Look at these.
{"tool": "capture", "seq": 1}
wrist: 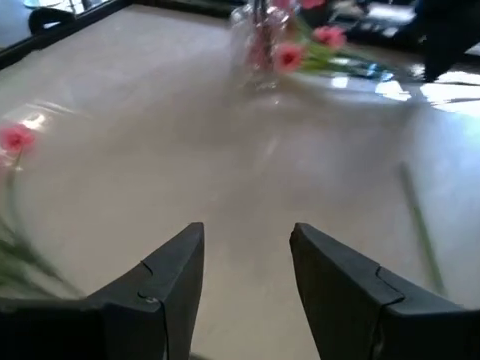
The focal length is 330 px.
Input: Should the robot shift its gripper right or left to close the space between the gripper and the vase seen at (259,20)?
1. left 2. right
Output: 2.
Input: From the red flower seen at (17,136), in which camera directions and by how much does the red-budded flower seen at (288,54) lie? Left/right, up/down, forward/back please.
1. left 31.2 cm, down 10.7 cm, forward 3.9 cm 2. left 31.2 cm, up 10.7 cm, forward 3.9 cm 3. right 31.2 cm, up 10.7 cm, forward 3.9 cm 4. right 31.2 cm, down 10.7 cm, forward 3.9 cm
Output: 3.
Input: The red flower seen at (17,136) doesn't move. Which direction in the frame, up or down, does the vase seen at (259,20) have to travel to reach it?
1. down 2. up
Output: 1.
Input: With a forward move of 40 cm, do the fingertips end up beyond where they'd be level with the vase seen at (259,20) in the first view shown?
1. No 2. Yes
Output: 2.
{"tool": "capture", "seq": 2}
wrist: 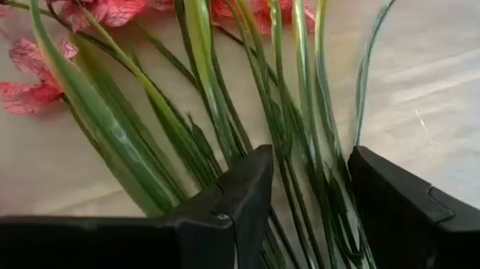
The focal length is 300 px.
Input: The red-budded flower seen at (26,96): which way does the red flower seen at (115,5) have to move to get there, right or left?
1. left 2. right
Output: 1.
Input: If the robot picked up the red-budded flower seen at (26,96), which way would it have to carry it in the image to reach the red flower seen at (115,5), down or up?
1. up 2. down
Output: 1.
